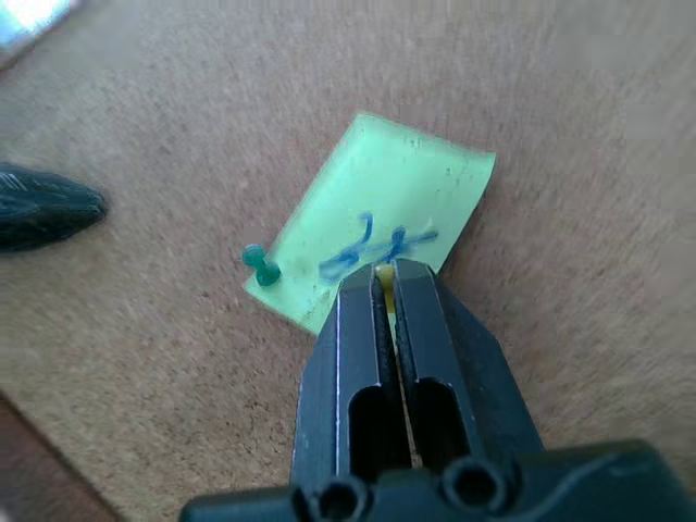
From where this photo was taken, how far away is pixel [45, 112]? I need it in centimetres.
19.8 centimeters
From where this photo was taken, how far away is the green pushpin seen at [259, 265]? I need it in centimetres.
12.7 centimeters
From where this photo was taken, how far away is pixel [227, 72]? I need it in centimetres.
18.5 centimeters
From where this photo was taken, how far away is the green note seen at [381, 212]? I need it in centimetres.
13.5 centimeters
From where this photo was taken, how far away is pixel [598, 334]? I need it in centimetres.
10.7 centimeters
